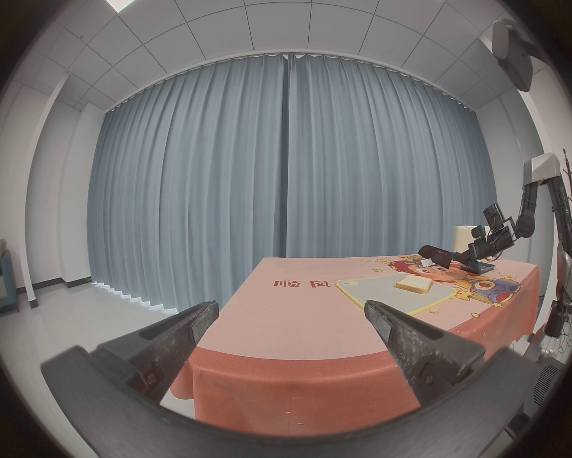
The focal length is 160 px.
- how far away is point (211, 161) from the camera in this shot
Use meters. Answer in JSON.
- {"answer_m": 1.198}
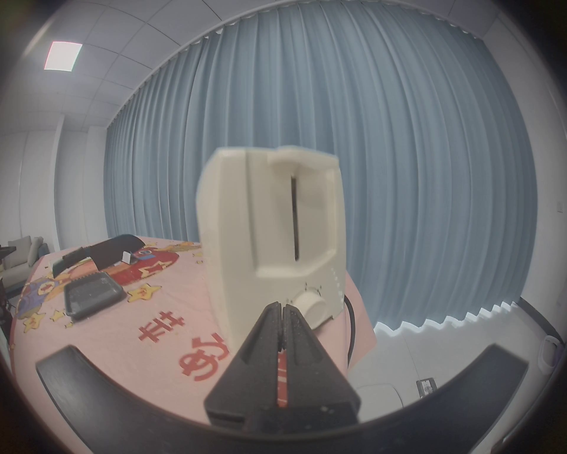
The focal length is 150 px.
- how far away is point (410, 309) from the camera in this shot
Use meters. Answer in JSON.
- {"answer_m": 0.761}
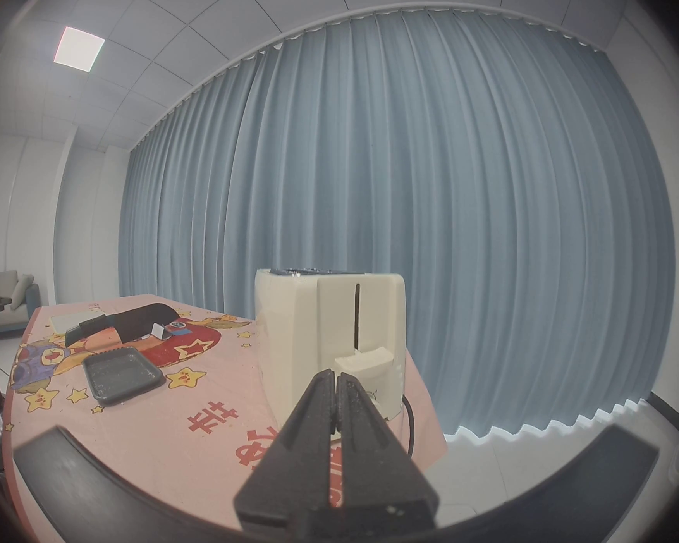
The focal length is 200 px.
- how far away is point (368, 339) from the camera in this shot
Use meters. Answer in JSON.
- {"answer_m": 0.174}
